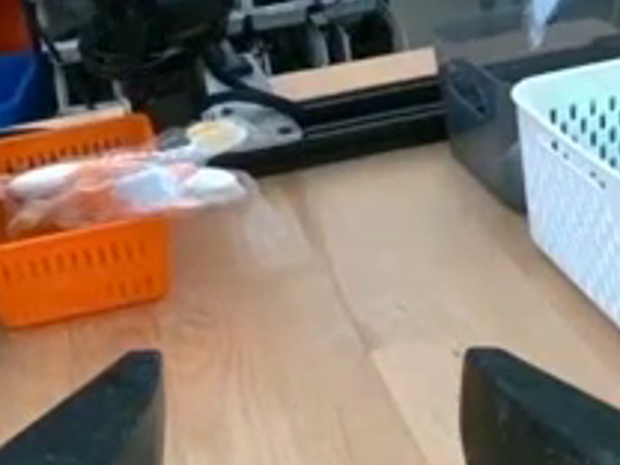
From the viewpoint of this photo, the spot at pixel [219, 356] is 46.4 centimetres away.
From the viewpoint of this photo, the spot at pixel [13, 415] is 43.6 centimetres away.
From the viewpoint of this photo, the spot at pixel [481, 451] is 10.1 centimetres away.
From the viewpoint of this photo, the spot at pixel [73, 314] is 50.0 centimetres away.
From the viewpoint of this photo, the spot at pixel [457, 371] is 43.9 centimetres away.
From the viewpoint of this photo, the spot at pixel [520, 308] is 47.7 centimetres away.
